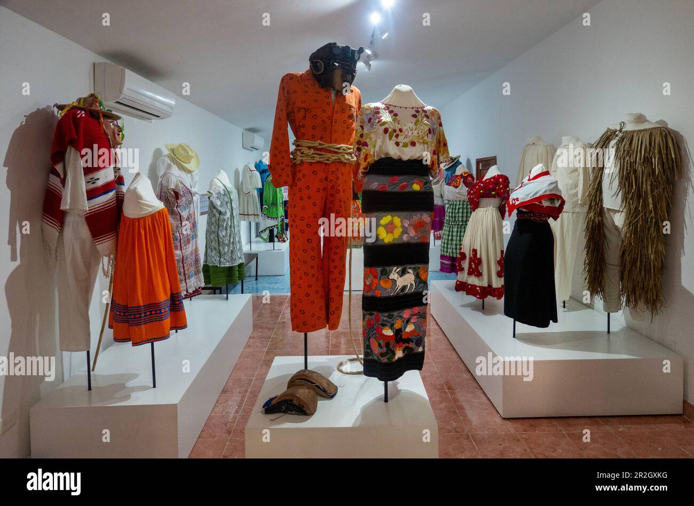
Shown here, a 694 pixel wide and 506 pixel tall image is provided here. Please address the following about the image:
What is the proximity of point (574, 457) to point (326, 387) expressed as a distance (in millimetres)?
1378

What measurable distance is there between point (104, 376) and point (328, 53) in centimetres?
223

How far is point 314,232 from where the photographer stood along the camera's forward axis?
2.48 meters

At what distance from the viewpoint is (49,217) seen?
8.23ft

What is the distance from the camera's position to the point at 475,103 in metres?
6.93

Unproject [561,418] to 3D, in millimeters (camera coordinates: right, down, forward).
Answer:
(1350, 1041, 2930)

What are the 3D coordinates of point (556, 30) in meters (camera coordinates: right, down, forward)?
(1.93, -2.05, 4.30)

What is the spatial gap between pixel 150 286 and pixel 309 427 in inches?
43.1

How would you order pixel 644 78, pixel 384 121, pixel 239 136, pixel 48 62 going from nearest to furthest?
pixel 384 121
pixel 48 62
pixel 644 78
pixel 239 136

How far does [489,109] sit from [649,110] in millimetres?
3344

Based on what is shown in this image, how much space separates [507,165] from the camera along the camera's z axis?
5.84 meters

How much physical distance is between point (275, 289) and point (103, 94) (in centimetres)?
404

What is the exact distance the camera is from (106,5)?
2625 millimetres

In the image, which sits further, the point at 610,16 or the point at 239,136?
the point at 239,136

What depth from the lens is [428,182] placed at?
7.63 feet

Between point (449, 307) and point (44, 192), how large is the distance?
11.1 feet

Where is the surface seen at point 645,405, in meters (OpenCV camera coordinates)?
(1.86, 0.95, 2.90)

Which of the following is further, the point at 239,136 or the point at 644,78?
the point at 239,136

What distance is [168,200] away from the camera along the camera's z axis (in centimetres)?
405

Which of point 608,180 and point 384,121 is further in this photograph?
point 608,180

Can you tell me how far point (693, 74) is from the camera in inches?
111

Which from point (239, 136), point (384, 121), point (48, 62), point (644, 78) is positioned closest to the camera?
point (384, 121)

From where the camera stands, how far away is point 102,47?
10.5 feet
